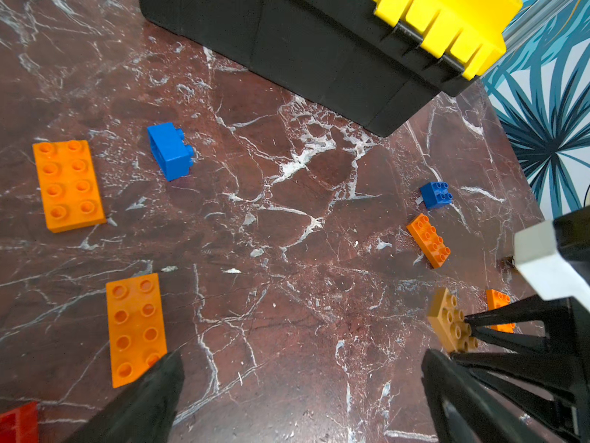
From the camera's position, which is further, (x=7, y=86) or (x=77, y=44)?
(x=77, y=44)

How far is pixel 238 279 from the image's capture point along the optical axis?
0.221 metres

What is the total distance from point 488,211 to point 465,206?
61 millimetres

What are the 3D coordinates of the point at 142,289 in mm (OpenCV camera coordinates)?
(-110, 46, 182)

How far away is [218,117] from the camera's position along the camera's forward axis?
26.6cm

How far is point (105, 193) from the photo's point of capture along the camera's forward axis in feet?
0.663

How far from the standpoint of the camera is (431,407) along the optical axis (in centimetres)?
8.8

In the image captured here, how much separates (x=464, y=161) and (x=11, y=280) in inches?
22.89

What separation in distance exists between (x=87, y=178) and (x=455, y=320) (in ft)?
1.025

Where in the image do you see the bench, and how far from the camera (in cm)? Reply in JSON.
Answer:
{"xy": [293, 238], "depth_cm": 25.6}

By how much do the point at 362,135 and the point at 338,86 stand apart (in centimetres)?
7.7

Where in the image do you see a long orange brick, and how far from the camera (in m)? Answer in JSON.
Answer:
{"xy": [135, 329], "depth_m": 0.174}

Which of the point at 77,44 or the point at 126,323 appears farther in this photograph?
the point at 77,44

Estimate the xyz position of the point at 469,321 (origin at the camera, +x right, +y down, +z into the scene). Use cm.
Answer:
(15.3, 8.2, 21.3)

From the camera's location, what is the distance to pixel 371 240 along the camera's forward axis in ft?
0.974

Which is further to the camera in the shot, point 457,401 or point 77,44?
point 77,44

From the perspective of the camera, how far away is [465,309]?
1.058 ft

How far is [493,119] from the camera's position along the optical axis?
0.555 m

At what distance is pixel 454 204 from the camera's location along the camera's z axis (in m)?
0.389
